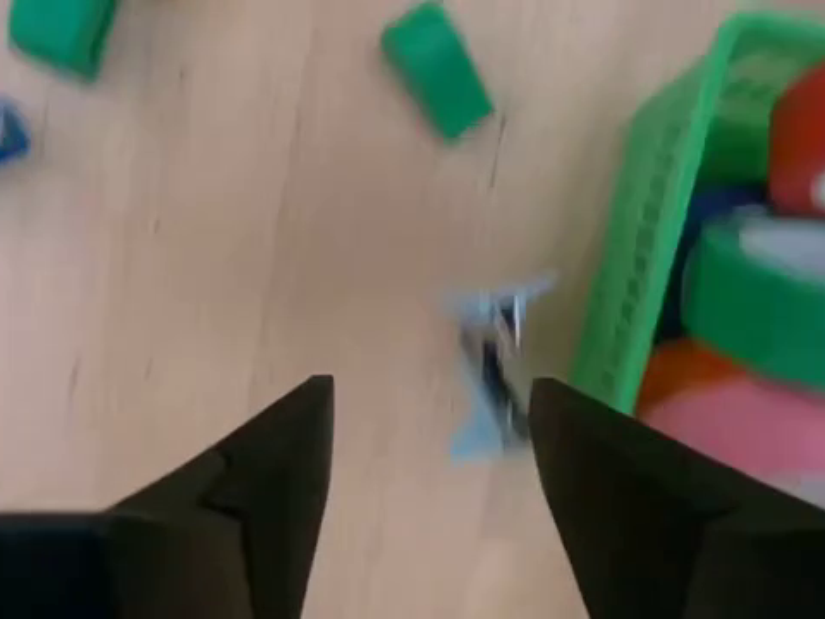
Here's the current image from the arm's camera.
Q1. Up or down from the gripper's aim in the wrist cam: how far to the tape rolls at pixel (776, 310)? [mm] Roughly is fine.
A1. 11 mm up.

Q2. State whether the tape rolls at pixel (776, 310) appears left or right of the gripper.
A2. Right.

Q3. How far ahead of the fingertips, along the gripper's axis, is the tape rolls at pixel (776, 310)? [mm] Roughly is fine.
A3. 25 mm.

